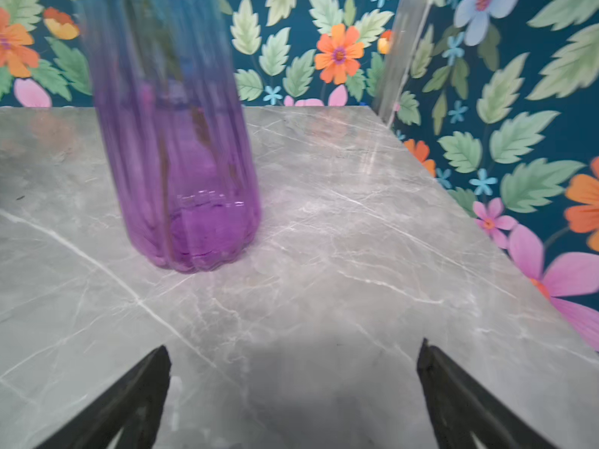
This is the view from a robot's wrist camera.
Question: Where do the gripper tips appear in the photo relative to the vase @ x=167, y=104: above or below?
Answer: below

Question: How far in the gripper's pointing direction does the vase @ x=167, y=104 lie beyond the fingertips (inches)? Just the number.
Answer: 3.4

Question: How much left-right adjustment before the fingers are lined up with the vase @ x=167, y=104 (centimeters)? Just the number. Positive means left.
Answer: 6.8

